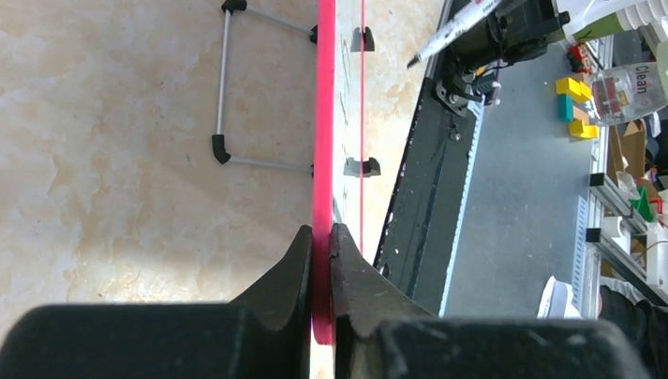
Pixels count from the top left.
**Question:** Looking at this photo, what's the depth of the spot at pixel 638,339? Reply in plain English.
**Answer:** 86.5 centimeters from the camera.

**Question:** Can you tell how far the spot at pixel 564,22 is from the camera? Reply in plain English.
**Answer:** Roughly 45.7 centimeters from the viewpoint.

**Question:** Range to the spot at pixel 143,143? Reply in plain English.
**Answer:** The depth is 31.4 centimeters.

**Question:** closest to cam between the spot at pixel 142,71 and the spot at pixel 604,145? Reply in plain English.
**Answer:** The spot at pixel 142,71 is closer to the camera.

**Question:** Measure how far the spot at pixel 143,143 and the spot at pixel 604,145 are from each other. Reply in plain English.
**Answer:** ~100.0 centimeters

